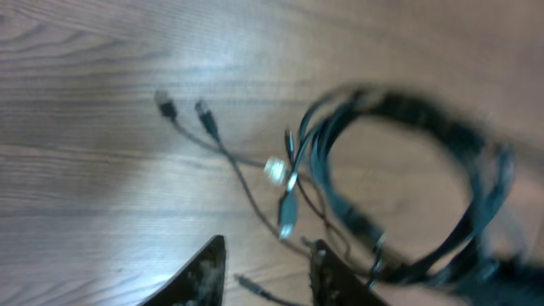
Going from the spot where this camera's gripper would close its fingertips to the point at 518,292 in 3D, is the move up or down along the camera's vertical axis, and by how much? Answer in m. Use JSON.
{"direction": "down", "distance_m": 0.027}

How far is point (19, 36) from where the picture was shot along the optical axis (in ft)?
0.863

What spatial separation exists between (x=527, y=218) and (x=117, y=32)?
37.59 inches

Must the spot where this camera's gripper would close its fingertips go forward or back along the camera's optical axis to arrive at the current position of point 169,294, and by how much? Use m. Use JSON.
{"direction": "back", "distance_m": 0.038}

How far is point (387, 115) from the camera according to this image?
45.2 cm

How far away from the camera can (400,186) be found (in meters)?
0.500

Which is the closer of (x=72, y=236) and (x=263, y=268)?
(x=72, y=236)

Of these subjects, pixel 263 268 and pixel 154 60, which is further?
pixel 263 268

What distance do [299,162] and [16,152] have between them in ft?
1.081

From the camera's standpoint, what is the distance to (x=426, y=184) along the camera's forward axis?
20.64 inches

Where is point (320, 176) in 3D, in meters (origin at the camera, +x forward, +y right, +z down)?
(0.428, 0.073, 0.035)

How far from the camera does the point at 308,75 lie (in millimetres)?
384

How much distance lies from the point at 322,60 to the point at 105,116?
0.283 meters

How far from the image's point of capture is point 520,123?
0.597 meters

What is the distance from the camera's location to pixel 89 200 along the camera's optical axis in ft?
1.036

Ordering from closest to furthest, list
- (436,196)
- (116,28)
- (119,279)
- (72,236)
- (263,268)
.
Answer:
(116,28), (72,236), (119,279), (263,268), (436,196)

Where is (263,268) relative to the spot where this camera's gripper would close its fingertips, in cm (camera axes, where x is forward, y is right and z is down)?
(33.2, -1.3, 14.4)

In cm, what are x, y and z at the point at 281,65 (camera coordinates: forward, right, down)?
(36.7, 1.2, -11.6)

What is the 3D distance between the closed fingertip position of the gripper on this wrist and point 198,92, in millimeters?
277

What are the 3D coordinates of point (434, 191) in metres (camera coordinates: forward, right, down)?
(0.539, 0.318, 0.075)

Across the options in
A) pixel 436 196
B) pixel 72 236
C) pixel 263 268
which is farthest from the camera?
pixel 436 196

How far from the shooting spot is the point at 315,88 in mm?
393

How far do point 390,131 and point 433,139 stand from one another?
0.362 feet

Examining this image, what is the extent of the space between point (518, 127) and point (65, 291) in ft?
2.824

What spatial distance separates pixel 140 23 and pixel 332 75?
9.94 inches

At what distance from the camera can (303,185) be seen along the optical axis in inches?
16.55

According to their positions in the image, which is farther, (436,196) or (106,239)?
(436,196)
